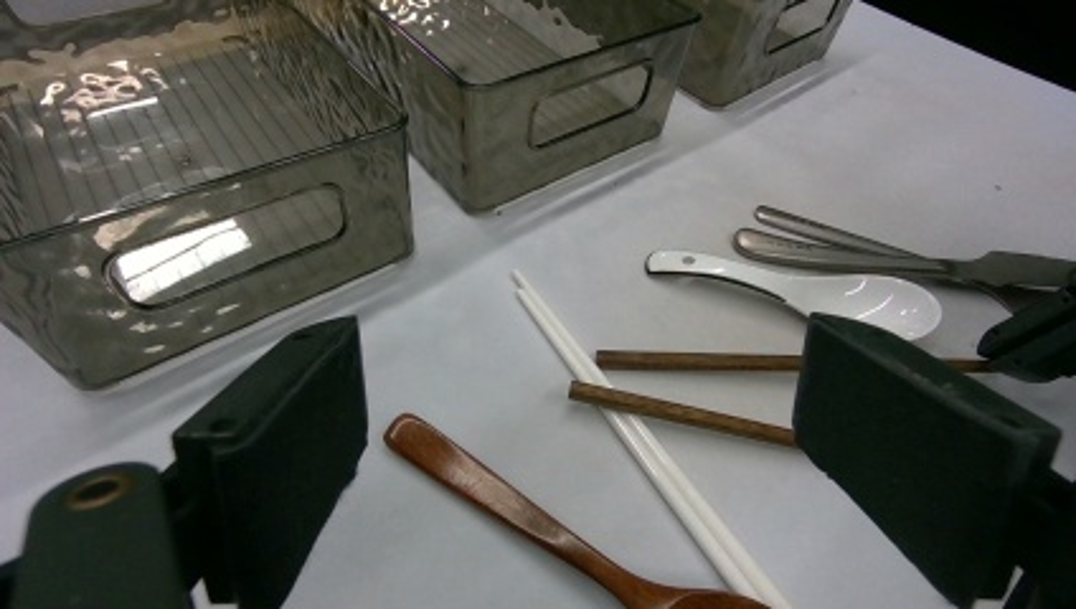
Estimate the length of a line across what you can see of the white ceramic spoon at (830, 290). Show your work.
True size ~ 12.7 cm
Endpoints: (668, 251), (939, 317)
Apparent size = sqrt((939 - 668)**2 + (317 - 251)**2) = 279 px
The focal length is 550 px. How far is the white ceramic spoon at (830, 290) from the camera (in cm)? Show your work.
Depth = focal length * true size / apparent size = 550 * 12.7 / 279 = 25.0 cm
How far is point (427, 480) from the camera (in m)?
0.21
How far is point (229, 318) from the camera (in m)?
0.23
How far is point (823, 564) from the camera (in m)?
0.20
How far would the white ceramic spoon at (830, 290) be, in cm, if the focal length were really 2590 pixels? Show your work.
Depth = focal length * true size / apparent size = 2590 * 12.7 / 279 = 117.9 cm
